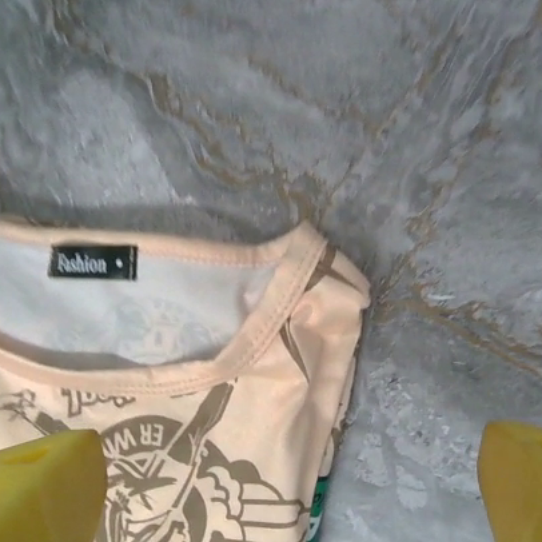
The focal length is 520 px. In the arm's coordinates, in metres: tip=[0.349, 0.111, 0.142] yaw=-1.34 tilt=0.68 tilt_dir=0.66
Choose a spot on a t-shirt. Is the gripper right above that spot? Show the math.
T-shirt: pixel (126, 375)
Spot straight below the gripper: (390, 391)
Gap right in the image: about -0.109 m
Gap up in the image: about 0.006 m
Image right, in the arm's axes = (cos(yaw), sin(yaw)) = (cos(-1.34), sin(-1.34)) = (0.229, -0.973)
Image up, in the arm's axes = (-sin(yaw), cos(yaw)) = (0.973, 0.229)
Move = gap right * image right + gap up * image up = -0.109 * (0.229, -0.973) + 0.006 * (0.973, 0.229) = (-0.019, 0.107) m
Target = tip + move = (0.349, 0.111) + (-0.019, 0.107) = (0.330, 0.218) m
Distance to move = sqrt((-0.019)^2 + 0.107^2) = 0.109 m
Lined up (within 0.02 m)? 0.109 >= 0.02, so no
